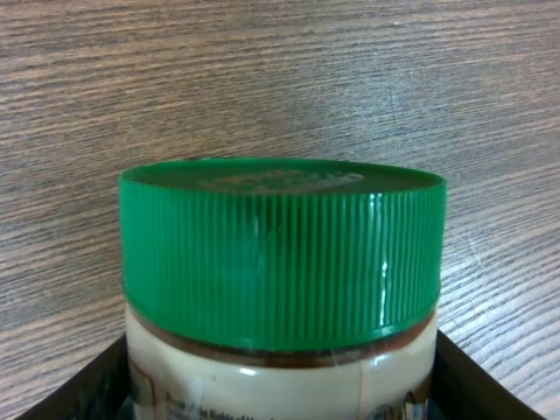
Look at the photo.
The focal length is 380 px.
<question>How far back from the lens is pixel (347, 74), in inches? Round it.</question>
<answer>Roughly 5 in.</answer>
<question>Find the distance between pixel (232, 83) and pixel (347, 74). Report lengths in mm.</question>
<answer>38 mm</answer>
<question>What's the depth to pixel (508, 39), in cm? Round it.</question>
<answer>Approximately 15 cm.</answer>
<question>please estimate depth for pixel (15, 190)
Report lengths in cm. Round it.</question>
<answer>9 cm.</answer>
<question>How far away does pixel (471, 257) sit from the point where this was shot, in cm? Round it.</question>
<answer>Somewhere near 16 cm.</answer>
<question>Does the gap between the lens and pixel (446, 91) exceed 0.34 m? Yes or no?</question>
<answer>no</answer>
